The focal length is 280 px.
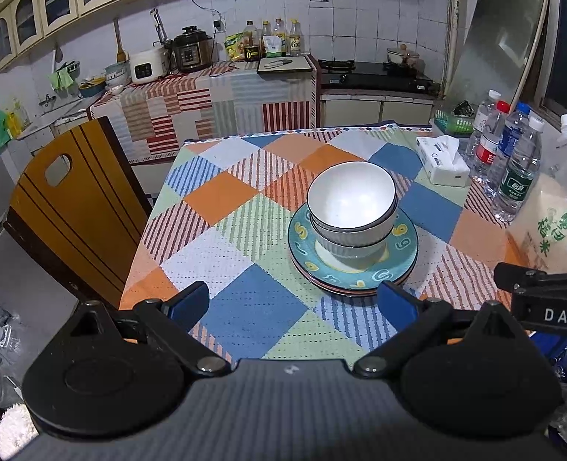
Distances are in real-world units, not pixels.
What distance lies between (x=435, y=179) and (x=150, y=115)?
145.9cm

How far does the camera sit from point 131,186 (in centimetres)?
69.6

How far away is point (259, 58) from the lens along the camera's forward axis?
1425 mm

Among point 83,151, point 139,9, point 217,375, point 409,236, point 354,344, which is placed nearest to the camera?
point 217,375

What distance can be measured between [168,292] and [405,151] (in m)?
0.627

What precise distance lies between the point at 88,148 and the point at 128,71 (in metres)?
1.295

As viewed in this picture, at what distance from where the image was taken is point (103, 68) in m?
1.398

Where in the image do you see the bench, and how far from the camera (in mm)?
(83, 207), 535 mm

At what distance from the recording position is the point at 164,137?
1.444 meters

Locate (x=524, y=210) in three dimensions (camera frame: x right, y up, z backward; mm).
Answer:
(444, 31, -360)

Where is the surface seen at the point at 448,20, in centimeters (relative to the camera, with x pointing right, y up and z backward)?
(80.1, 101.2, -85.0)

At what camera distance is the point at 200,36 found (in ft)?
4.145

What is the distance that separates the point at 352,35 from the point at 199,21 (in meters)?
0.997

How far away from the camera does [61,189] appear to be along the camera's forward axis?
1.541 feet

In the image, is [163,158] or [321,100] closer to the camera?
[321,100]

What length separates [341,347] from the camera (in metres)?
0.332

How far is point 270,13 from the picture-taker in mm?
1310

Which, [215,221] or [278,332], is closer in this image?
[278,332]
